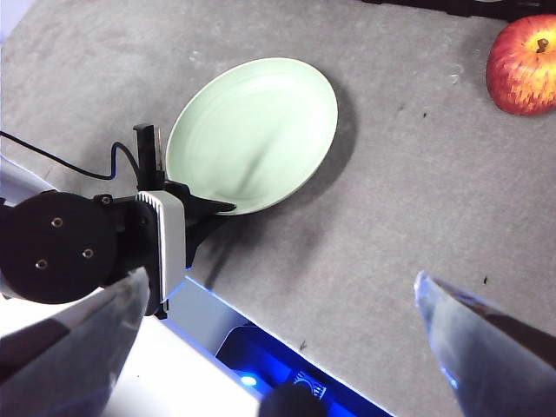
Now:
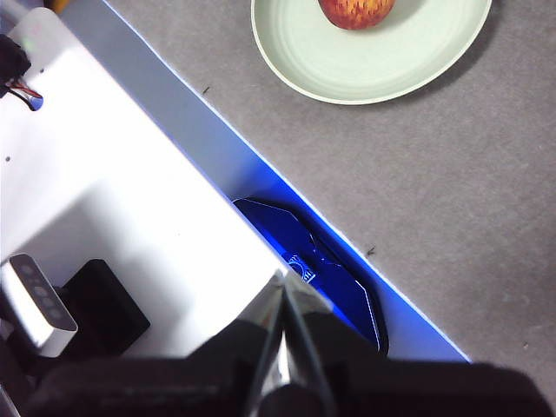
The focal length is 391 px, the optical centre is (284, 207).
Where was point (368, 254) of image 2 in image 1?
[301, 349]
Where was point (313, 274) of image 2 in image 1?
[322, 387]
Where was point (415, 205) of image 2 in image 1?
[329, 293]
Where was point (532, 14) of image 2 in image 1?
[375, 121]
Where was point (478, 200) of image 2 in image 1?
[376, 275]
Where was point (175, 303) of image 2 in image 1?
out of view
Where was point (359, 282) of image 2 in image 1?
hidden
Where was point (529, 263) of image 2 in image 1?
hidden
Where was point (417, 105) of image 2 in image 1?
[310, 210]
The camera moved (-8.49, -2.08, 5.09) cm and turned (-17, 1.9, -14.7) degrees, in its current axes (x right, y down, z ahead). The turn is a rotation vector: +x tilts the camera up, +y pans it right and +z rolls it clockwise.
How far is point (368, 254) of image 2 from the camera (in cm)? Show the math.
In image 1: (301, 349)
Lens distortion: small
Without the rotation = (301, 349) rotated by (17, -1.9, 14.7) degrees = (267, 226)
Disparity in x = 267 - 368 = -101 px
Pixels from centre = 267 - 284 = -17 px
Depth = (focal length * move right - pixels from centre * move ahead) / disparity = (391 * (-8.49) - (-17) * 5.09) / (-101) = (-3319.59 - (-86.53)) / (-101) = -3233.06 / (-101) = 32.0 cm
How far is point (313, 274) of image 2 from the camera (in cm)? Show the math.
In image 1: (322, 387)
Lens distortion: small
Without the rotation = (322, 387) rotated by (17, -1.9, 14.7) degrees = (278, 263)
Disparity in x = 278 - 313 = -35 px
Pixels from centre = 278 - 284 = -6 px
Depth = (focal length * move right - pixels from centre * move ahead) / disparity = (391 * (-8.49) - (-6) * 5.09) / (-35) = (-3319.59 - (-30.54)) / (-35) = -3289.05 / (-35) = 94.0 cm
